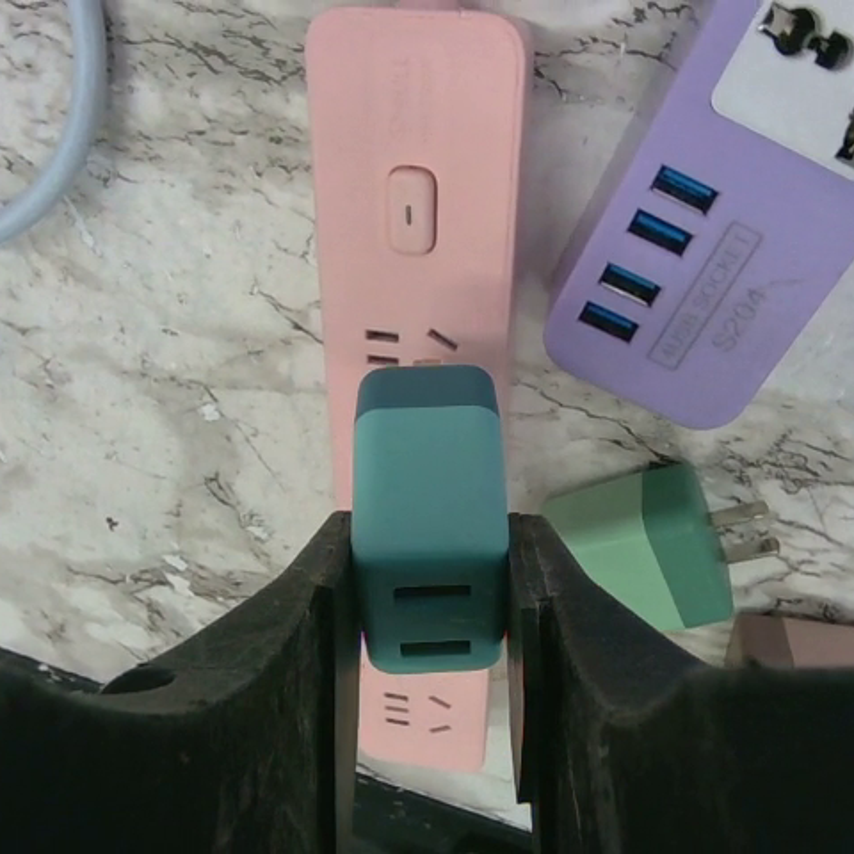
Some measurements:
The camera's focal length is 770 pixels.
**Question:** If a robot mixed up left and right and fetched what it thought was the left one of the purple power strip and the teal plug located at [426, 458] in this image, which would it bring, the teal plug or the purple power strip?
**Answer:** the purple power strip

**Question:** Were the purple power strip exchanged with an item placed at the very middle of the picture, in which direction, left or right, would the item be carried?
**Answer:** right

